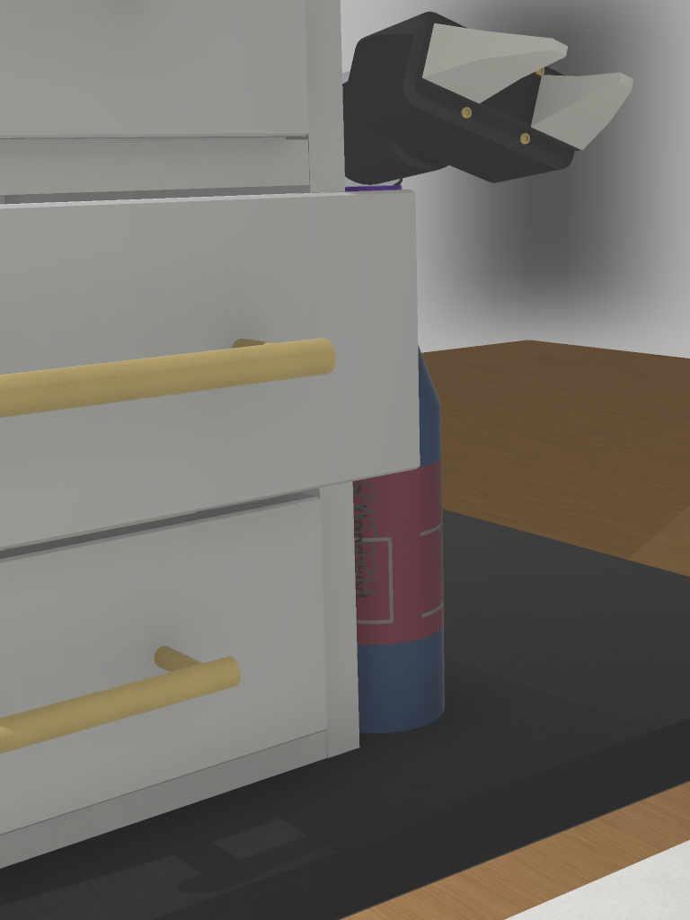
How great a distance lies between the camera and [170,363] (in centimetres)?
38.7

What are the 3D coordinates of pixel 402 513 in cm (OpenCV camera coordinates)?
(2.4, 2.2, 58.9)

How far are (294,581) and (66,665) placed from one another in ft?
0.322

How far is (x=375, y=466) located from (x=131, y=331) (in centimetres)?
10.6

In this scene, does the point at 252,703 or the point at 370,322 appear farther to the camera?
the point at 252,703

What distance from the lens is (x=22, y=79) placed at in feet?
1.468

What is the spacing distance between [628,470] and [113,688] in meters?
3.609

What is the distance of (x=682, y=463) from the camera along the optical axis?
4.042m

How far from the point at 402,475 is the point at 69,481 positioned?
20.4cm

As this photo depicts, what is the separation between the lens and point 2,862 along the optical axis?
49.6 cm

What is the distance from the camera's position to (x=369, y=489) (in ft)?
1.919

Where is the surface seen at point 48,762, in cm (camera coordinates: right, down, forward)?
(-10.3, 10.5, 48.8)

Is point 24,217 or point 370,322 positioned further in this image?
point 370,322

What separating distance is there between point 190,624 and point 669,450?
3849mm

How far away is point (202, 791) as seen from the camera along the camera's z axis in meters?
0.546

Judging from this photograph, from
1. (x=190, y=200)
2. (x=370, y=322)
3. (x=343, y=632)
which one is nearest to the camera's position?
(x=190, y=200)

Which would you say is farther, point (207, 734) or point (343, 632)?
point (343, 632)

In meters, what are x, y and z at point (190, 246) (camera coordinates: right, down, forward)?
(-0.047, -0.064, 0.425)

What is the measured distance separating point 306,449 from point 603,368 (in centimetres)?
562.2

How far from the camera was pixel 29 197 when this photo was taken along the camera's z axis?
72.5 cm

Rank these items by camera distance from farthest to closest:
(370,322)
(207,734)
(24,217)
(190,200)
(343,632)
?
(343,632)
(207,734)
(370,322)
(190,200)
(24,217)

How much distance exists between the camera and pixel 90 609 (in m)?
0.490

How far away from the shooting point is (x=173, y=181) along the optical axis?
500mm
